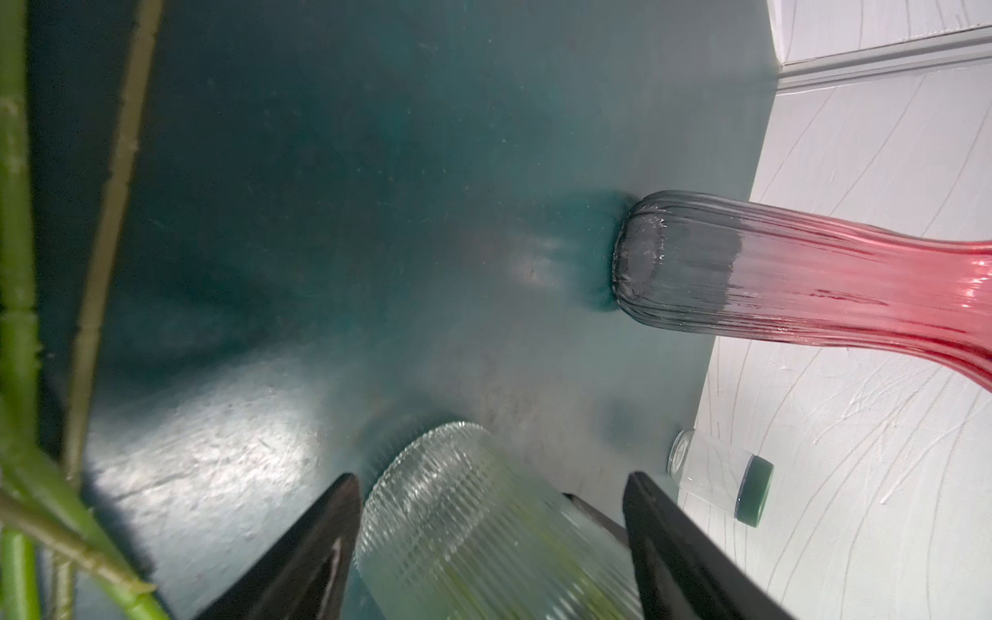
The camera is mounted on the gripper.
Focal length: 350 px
Camera view: the stem seen at [80, 384] left or right of the gripper?
Left.
How far off is the stem seen at [80, 384] from whoever took this picture? (Unit: cm)
8.8 centimetres.
In the wrist camera's image, what's the vertical gap between the stem seen at [80, 384] and the gripper's pointing direction? (Unit: cm)
3.0 centimetres up.
